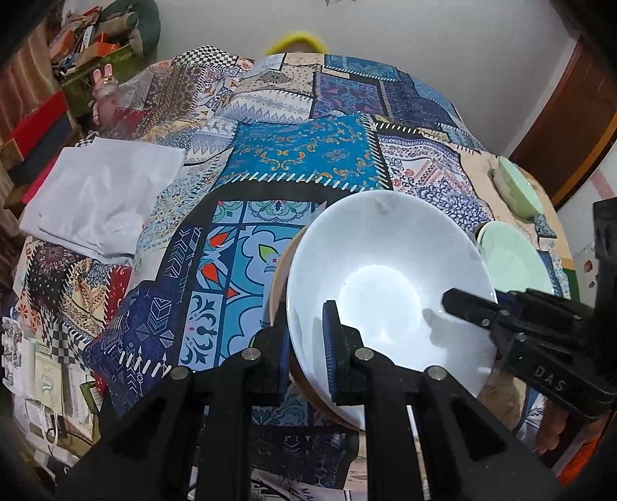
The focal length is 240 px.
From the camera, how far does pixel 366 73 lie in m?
0.597

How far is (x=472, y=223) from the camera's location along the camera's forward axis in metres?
0.247

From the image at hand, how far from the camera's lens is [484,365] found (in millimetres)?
114

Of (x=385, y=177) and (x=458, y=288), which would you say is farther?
(x=385, y=177)

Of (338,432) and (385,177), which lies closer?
(338,432)

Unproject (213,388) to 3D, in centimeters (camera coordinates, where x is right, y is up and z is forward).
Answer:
(-3.1, -4.5, 6.3)

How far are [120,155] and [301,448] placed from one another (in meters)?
0.583

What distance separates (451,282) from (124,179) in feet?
1.801

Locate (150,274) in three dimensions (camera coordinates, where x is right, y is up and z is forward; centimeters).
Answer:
(-14.1, -2.3, 17.6)

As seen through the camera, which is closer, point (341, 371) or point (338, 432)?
point (341, 371)

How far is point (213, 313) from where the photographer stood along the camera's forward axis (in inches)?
6.48

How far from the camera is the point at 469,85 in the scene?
115.9 cm

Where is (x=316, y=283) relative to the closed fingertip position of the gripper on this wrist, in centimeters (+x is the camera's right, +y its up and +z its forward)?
(0.4, 1.5, 0.5)

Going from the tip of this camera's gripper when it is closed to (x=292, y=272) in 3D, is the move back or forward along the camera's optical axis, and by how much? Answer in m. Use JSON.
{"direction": "back", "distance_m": 0.022}

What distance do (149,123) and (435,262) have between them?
763mm

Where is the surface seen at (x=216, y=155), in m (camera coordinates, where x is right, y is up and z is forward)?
(-0.163, 0.165, 0.372)

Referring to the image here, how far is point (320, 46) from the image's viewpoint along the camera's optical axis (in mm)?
1023

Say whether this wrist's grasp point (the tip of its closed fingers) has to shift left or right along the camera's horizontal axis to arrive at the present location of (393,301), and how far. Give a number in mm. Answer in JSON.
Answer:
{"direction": "right", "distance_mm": 60}

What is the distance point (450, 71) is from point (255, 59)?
1384 millimetres

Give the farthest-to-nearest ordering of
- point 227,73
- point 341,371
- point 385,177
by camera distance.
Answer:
1. point 227,73
2. point 385,177
3. point 341,371

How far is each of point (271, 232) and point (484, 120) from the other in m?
2.258

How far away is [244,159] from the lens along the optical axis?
0.931 ft

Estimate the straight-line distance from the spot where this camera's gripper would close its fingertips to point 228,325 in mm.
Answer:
70

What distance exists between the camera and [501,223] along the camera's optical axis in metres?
0.232

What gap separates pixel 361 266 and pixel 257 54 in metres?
1.525

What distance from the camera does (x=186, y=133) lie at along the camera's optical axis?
0.472 meters

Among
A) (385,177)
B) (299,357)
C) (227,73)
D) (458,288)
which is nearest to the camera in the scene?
(299,357)
